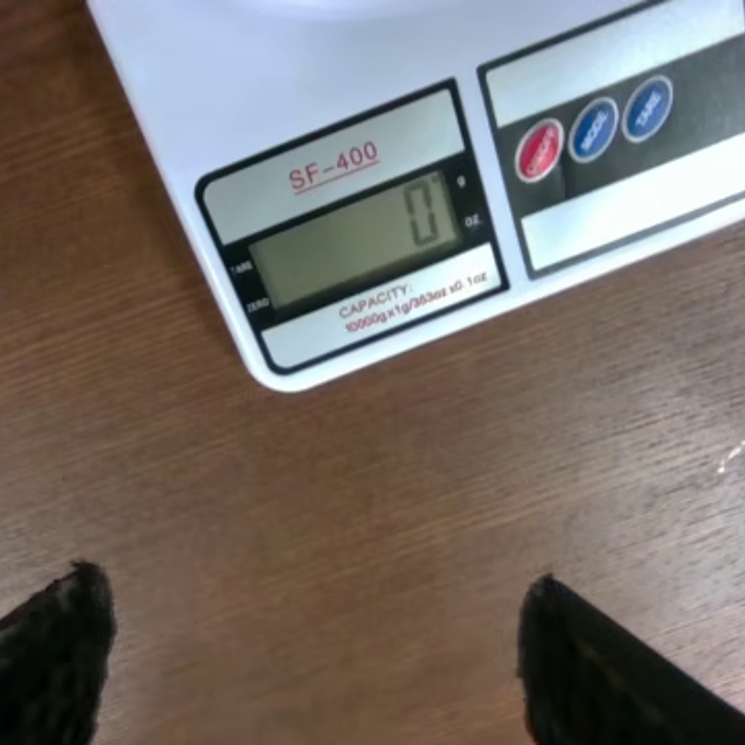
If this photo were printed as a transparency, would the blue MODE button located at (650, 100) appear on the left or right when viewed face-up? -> Right
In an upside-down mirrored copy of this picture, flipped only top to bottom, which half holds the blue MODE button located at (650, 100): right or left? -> Right
